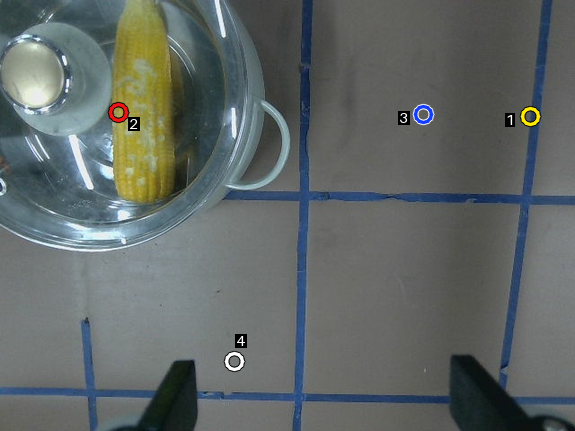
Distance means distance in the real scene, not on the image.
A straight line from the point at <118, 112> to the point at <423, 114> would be 293 mm long.
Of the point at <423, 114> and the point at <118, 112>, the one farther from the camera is the point at <423, 114>.
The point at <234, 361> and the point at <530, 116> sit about 417 mm from each other.
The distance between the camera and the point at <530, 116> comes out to 431 mm.
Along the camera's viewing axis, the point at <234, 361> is 483 mm out.
